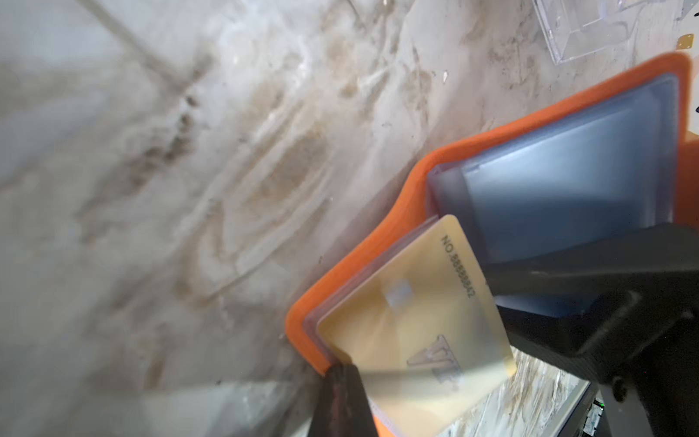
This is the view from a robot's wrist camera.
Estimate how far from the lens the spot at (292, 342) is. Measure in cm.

Roughly 8.5 centimeters.

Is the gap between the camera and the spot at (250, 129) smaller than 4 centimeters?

no

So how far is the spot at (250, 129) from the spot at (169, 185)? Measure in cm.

About 2.2 centimeters apart.

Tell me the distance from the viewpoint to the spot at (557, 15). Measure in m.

Its depth is about 0.169 meters.

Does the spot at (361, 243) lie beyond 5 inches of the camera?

no

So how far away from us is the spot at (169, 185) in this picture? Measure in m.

It's roughly 0.061 meters from the lens.

